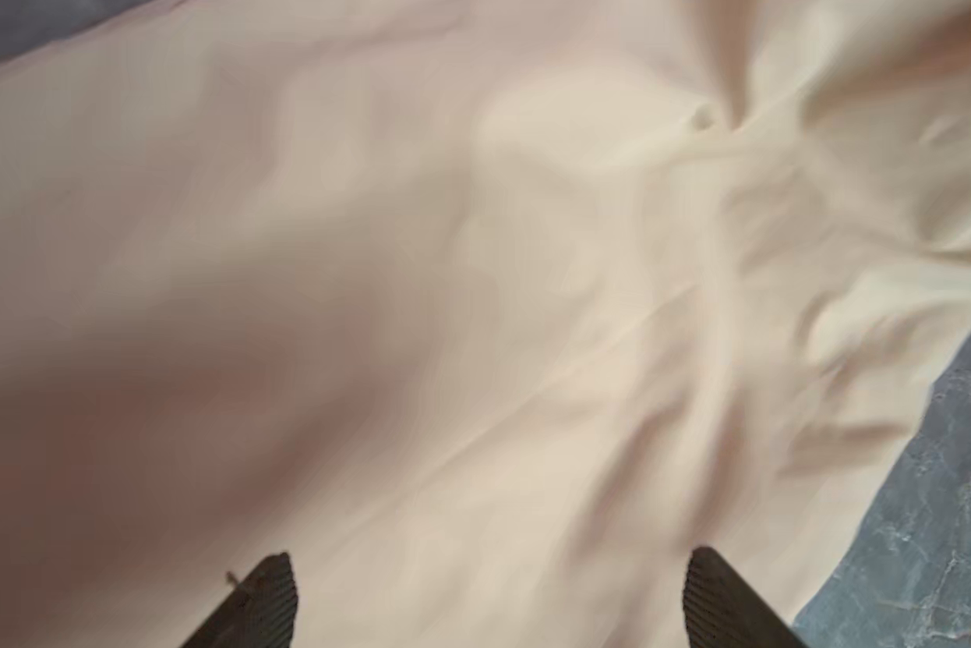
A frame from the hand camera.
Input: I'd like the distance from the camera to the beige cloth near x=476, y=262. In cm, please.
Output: The distance between the lens and the beige cloth is 19.6 centimeters.
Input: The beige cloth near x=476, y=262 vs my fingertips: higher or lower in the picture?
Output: The beige cloth near x=476, y=262 is higher in the picture.
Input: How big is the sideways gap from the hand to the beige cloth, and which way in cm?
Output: Relative to the jaws, the side-to-side position of the beige cloth is 0.3 centimeters left.
